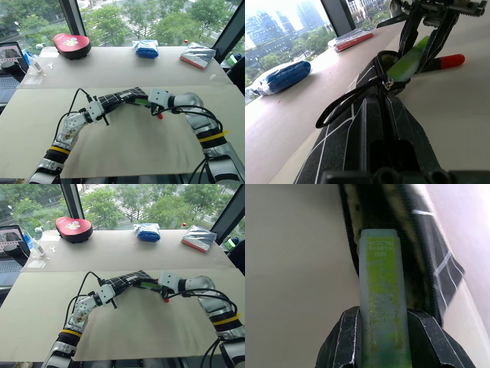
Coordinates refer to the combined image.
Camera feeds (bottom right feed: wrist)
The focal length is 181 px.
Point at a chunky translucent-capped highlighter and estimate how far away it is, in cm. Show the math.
Pixel: (382, 308)
Endpoints: (361, 316), (407, 315)
Apparent span = sqrt((407 - 361)^2 + (316 - 315)^2) = 46 px
Physical span: about 2.2 cm
Depth = focal length * physical span / apparent span = 181 * 2.2 / 46 = 8.7 cm
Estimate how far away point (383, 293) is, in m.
0.091
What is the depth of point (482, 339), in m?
0.197
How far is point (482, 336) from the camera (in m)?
0.199
